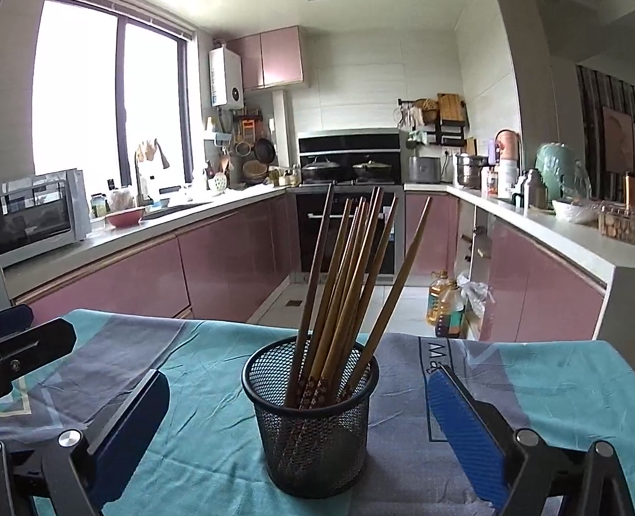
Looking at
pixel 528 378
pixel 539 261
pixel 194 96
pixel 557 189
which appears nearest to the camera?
pixel 528 378

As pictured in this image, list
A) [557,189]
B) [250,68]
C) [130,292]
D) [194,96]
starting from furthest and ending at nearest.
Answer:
1. [250,68]
2. [194,96]
3. [557,189]
4. [130,292]

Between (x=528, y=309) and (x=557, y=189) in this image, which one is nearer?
(x=528, y=309)

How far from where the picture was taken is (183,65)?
6.865 ft

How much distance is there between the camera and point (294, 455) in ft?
0.571

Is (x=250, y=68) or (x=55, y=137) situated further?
(x=250, y=68)

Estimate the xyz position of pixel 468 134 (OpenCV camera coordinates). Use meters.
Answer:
(1.379, -1.141, 2.531)

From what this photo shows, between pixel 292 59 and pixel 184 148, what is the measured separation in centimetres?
121.7

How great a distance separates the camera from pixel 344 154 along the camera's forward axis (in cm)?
262.8

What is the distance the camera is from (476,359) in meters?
0.325

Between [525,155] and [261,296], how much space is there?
1844 millimetres

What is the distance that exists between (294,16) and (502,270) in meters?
2.442

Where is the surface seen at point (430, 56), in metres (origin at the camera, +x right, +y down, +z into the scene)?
(1.074, -1.887, 2.411)

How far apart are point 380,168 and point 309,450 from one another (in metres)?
2.481

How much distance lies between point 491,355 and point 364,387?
0.239 meters

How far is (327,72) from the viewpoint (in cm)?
265.4

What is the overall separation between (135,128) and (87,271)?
55.96 inches

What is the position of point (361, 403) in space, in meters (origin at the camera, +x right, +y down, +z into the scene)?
(0.026, 0.082, 0.167)

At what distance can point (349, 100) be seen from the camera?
8.878 ft

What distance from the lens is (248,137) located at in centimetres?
278.0

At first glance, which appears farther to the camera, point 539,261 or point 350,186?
point 350,186

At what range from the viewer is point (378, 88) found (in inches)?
103.08

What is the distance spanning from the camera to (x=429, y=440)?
9.01 inches
